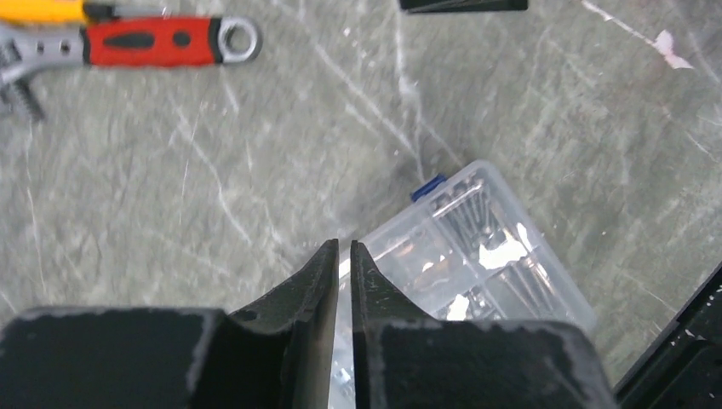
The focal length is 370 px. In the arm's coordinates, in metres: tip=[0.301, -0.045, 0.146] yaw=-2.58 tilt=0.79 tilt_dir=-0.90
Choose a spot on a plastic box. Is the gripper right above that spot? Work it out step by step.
Plastic box: at (462, 251)
Going straight down, the gripper lands at: (372, 211)
Error right in the image ≈ 0.068 m
Error up in the image ≈ -0.027 m
Image right, in the arm's axes = (cos(yaw), sin(yaw)) = (cos(-2.58), sin(-2.58)) = (-0.846, -0.533)
Image up, in the arm's axes = (-sin(yaw), cos(yaw)) = (0.533, -0.846)
Move = error right · image right + error up · image up = 0.068 · (-0.846, -0.533) + (-0.027) · (0.533, -0.846) = (-0.072, -0.013) m
Target = tip + move = (0.301, -0.045) + (-0.072, -0.013) = (0.229, -0.058) m
Length of the move = √((-0.072)² + (-0.013)²) = 0.073 m
Lined up (within 0.02 m)? 0.073 ≥ 0.02, so no
